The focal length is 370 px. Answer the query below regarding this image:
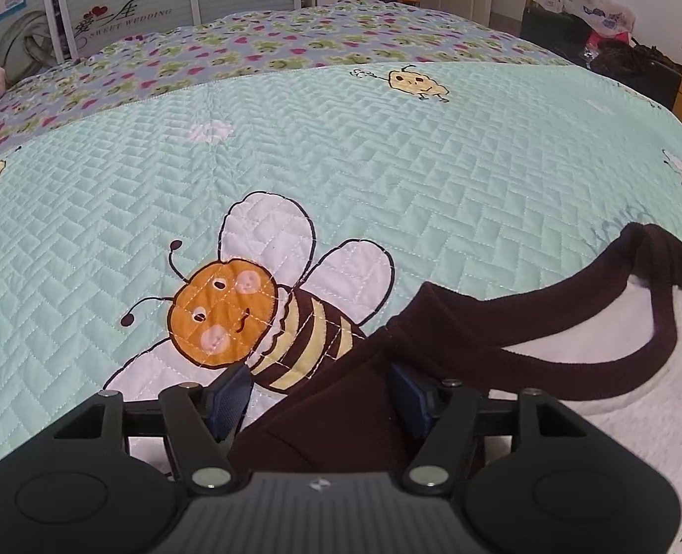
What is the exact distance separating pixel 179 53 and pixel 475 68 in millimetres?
540

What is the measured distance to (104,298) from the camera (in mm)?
176

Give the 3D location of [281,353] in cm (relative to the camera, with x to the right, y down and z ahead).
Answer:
(-2.5, 3.3, 15.5)

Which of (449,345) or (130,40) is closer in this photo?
(449,345)

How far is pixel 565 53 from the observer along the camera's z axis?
113.7 cm

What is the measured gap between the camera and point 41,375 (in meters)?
0.139

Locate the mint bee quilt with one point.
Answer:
(374,182)

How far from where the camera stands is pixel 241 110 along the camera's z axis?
34.3 centimetres

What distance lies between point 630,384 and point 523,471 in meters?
0.130

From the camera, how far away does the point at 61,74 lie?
643 millimetres

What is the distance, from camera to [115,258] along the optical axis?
0.198 m

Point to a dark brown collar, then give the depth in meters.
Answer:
(573, 341), 0.153 meters

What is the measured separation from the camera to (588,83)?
50.9 centimetres

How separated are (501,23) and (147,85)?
2271 millimetres

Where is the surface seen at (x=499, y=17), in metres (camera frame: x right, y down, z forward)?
(1.031, -1.637, 1.754)

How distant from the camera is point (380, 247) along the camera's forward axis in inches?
7.91

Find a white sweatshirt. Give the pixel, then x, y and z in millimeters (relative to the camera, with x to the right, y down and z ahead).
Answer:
[623, 390], at (134, 52, 131)

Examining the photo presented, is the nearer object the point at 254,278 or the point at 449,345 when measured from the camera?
the point at 449,345

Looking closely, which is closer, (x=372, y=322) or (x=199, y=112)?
(x=372, y=322)

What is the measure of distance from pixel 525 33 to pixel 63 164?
5.385 feet
